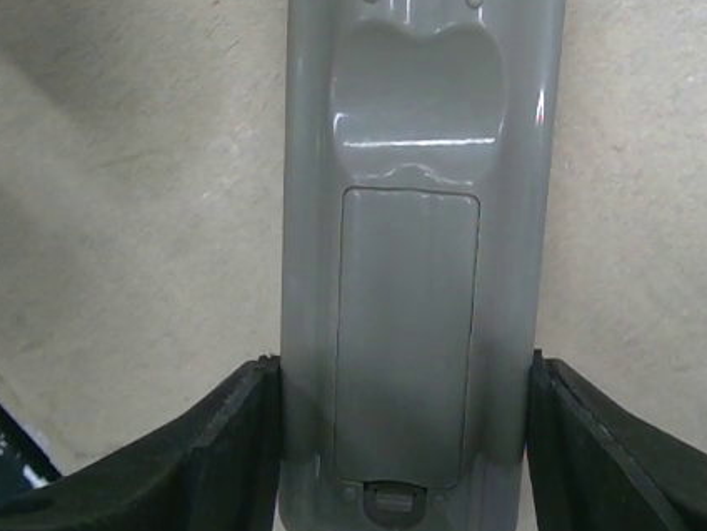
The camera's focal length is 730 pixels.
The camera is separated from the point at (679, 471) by 80 mm.
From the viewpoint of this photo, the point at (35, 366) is 185 mm away.
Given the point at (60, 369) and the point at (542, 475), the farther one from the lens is the point at (60, 369).
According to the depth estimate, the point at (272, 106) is 159 mm from the camera.
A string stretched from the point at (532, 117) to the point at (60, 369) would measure 129 mm.
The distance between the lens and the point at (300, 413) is 140 mm.
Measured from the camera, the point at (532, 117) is 123 mm away.
